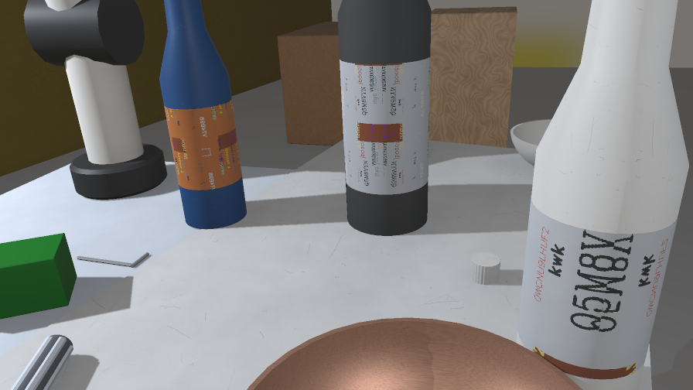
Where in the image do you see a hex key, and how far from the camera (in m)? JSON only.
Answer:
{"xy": [114, 261], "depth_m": 0.438}

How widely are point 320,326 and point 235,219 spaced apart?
188mm

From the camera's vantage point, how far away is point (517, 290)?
1.234 ft

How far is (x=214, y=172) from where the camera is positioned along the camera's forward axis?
0.471m

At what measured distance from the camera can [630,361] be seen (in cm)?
23.7

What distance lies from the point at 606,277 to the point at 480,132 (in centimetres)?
210.3

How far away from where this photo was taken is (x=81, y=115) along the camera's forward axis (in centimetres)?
55.8

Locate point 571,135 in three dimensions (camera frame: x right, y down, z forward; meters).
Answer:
(0.092, -0.024, 0.212)

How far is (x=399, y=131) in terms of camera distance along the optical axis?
1.396 ft

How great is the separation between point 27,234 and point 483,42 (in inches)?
75.98

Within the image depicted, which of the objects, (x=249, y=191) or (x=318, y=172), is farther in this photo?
(x=318, y=172)

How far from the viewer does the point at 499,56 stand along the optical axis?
2.104m

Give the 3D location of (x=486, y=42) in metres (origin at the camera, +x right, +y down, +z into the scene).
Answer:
(0.563, -0.613, 2.098)

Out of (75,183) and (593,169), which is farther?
(75,183)

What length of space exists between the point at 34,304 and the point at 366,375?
0.258m

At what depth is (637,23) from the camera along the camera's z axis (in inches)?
7.57

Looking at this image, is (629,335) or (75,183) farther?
(75,183)

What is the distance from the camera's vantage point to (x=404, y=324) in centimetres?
27.7
